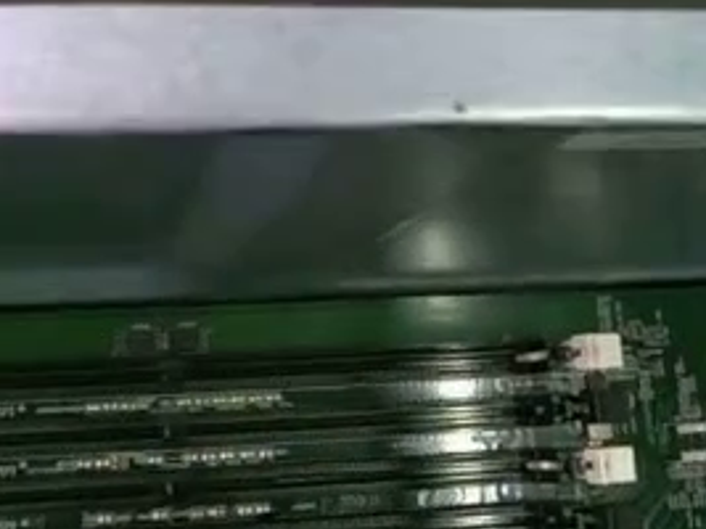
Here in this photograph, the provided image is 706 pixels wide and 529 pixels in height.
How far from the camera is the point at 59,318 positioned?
191 mm

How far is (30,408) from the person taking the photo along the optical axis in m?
0.19

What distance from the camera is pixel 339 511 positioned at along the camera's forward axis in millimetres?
199

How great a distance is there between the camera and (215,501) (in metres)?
0.19

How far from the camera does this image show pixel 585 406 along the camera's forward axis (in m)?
0.20

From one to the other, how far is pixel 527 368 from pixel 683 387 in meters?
0.04

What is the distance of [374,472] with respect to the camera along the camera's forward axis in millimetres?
202

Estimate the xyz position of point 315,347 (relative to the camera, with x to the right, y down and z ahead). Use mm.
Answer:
(-7, 16, 203)

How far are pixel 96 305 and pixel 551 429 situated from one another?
0.09 metres

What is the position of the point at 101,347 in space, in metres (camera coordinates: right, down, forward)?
(-0.047, 0.016, 0.193)

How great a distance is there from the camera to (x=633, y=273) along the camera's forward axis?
0.21m

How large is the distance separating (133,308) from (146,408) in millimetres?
19

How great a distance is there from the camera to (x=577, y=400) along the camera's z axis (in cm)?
20.3

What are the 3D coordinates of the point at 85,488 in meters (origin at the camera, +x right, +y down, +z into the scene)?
(-0.049, 0.041, 0.188)

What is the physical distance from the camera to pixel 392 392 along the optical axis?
0.20 meters

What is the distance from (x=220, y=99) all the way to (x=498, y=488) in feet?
0.55

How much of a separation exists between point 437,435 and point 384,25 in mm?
158

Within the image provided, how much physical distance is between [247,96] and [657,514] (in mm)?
186
